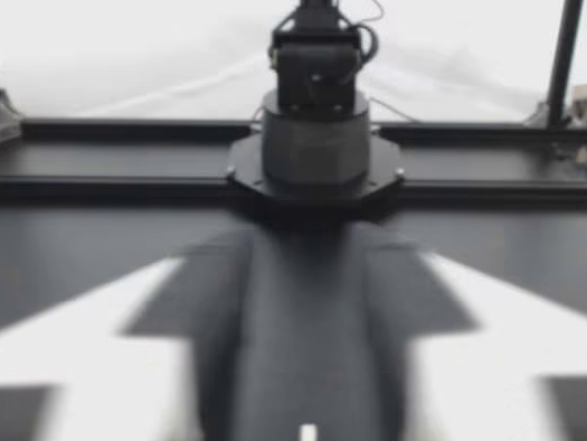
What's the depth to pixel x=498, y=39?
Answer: 90.1 cm
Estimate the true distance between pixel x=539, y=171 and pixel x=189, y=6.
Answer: 46.6 cm
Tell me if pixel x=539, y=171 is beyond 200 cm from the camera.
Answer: no
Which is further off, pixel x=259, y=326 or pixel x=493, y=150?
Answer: pixel x=493, y=150
